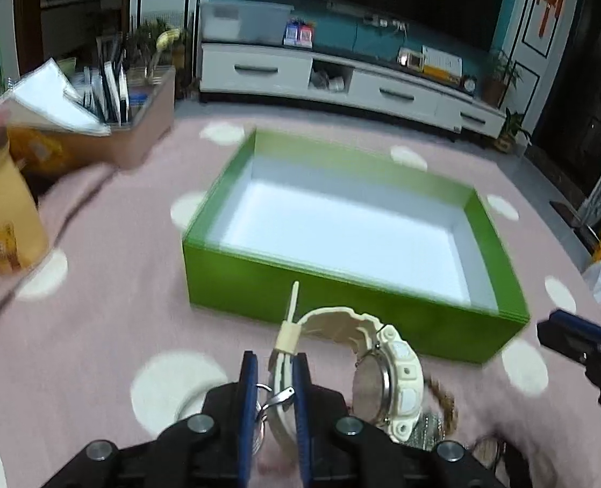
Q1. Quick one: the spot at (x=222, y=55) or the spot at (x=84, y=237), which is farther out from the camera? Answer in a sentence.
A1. Given the spot at (x=84, y=237) and the spot at (x=222, y=55), the farther one from the lens is the spot at (x=222, y=55).

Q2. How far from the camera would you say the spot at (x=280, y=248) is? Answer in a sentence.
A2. The spot at (x=280, y=248) lies at roughly 1.1 ft from the camera.

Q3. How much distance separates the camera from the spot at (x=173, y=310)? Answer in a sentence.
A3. In camera coordinates, the spot at (x=173, y=310) has a depth of 0.8 ft.

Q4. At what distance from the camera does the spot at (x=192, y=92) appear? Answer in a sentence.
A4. The spot at (x=192, y=92) is at a depth of 5.8 ft.

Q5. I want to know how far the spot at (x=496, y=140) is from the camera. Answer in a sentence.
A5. Seen from the camera, the spot at (x=496, y=140) lies at a depth of 7.1 ft.

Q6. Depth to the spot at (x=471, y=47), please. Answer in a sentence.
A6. The camera sees the spot at (x=471, y=47) at a depth of 5.9 ft.

